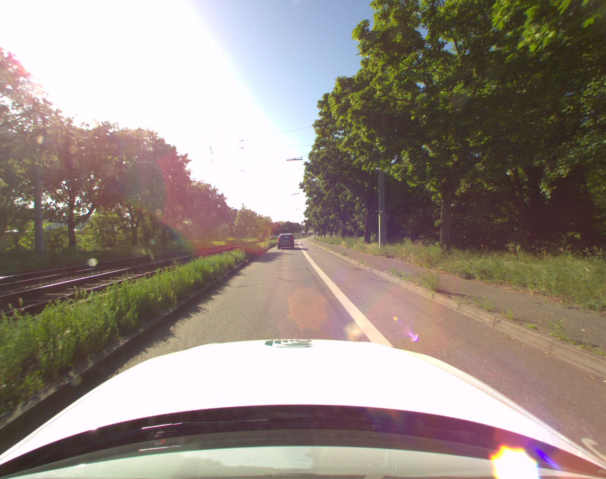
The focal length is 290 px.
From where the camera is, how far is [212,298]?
677 cm

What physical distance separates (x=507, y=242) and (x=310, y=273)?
12341 millimetres

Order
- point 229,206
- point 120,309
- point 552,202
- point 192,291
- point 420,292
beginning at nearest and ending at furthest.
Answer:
point 120,309
point 192,291
point 420,292
point 552,202
point 229,206

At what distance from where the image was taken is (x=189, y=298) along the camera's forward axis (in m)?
6.08

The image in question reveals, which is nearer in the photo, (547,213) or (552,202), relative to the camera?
(552,202)

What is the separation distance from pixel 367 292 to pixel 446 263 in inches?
134

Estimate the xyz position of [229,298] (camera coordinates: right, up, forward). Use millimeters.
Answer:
(-1711, -1349, 6568)

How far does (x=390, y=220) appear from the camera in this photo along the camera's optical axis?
32.3m

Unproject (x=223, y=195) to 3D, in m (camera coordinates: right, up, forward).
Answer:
(-17.10, 9.33, 59.96)

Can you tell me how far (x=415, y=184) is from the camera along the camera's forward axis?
12.3m

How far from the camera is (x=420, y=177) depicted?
11.8 metres

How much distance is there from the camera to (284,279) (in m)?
9.36

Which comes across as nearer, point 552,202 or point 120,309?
point 120,309

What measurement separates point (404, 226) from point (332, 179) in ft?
32.8

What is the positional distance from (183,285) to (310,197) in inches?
1224

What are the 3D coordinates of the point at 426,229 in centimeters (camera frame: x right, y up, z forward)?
(1015, 82, 2453)

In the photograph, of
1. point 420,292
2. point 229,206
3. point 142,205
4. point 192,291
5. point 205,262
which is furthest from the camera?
point 229,206

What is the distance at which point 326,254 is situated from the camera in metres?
20.9

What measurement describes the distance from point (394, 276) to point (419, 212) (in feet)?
56.0

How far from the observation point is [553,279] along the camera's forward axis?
6.70 m

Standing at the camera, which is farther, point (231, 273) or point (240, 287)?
point (231, 273)

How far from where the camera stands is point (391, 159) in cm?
1287

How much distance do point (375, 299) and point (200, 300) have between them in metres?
4.03
